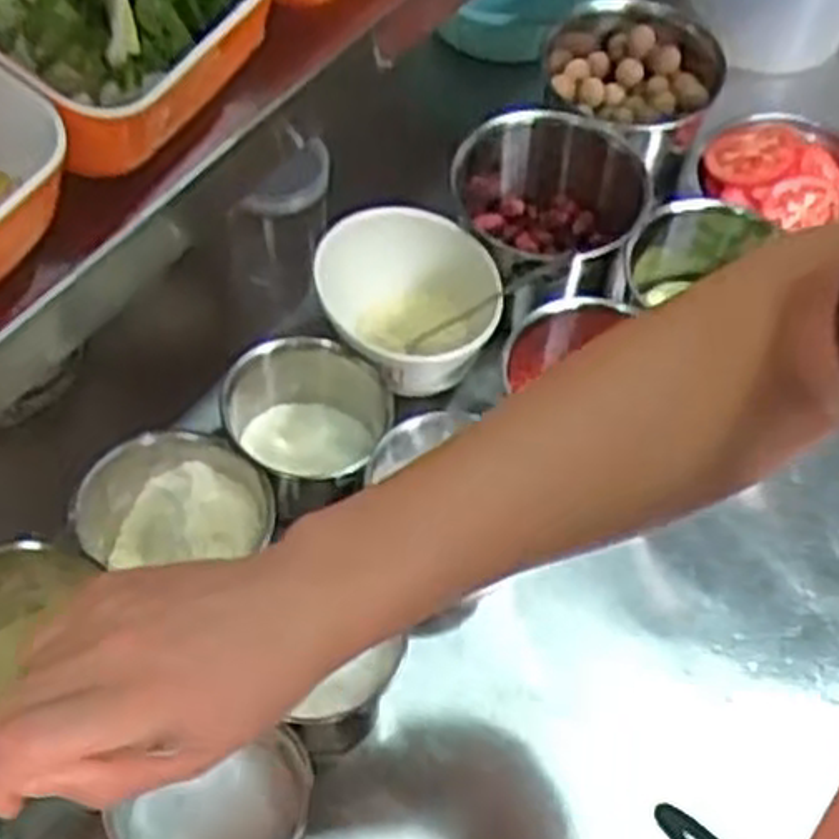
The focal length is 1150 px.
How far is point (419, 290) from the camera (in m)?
0.832
